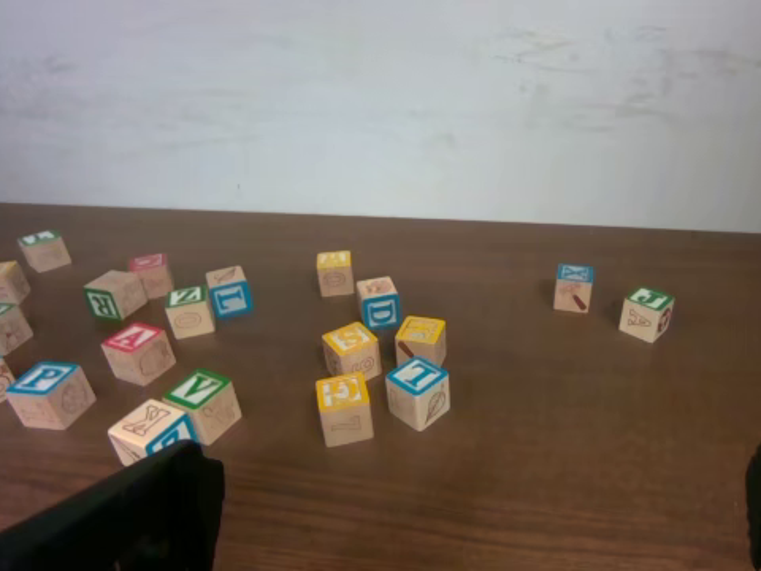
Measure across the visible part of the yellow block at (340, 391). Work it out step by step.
Real size: about 2.9 cm
Edges: (318, 395), (365, 387)
Apparent size = sqrt((365 - 318)^2 + (395 - 387)^2) = 48 px
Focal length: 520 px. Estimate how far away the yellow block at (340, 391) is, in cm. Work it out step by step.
Depth = focal length * real size / apparent size = 520 * 2.9 / 48 = 31.4 cm
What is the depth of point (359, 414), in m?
0.317
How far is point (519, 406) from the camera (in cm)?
35.4
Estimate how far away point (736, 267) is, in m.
0.533
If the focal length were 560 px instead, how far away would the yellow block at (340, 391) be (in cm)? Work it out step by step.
Depth = focal length * real size / apparent size = 560 * 2.9 / 48 = 33.8 cm
